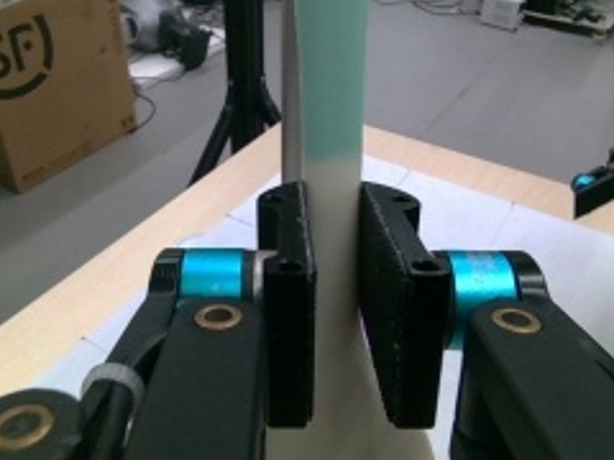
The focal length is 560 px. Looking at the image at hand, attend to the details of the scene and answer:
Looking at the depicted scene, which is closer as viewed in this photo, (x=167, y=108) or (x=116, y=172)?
(x=116, y=172)

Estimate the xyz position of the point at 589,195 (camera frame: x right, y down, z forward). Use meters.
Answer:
(0.207, -0.026, 0.416)

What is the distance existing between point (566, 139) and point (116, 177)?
1636 millimetres

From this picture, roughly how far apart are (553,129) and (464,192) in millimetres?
1742

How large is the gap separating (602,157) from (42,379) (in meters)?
2.06

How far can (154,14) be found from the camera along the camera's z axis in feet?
7.93

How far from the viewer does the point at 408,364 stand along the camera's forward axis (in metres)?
0.08

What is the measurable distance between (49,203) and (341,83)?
1.75m

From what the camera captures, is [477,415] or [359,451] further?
[359,451]

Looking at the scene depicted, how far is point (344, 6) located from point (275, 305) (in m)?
0.05

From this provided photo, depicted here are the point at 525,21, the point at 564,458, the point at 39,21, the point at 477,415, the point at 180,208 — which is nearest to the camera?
the point at 564,458

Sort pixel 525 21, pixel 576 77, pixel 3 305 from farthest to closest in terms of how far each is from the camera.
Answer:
pixel 525 21 > pixel 576 77 > pixel 3 305

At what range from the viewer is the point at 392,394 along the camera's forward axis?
79 mm

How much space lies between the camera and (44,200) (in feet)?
5.45

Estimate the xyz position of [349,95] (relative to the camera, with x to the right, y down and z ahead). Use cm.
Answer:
(0.7, -2.2, 9.0)

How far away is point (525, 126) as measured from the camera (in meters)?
2.19

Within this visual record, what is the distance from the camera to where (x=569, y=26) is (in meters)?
3.05

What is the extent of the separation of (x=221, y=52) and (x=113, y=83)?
0.92 m

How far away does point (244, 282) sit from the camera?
78 millimetres

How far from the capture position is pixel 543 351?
64 millimetres

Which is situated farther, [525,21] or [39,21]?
[525,21]

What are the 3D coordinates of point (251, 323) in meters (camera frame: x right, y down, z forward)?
(-0.007, 0.011, 0.067)

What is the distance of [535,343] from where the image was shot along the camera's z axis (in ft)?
0.21
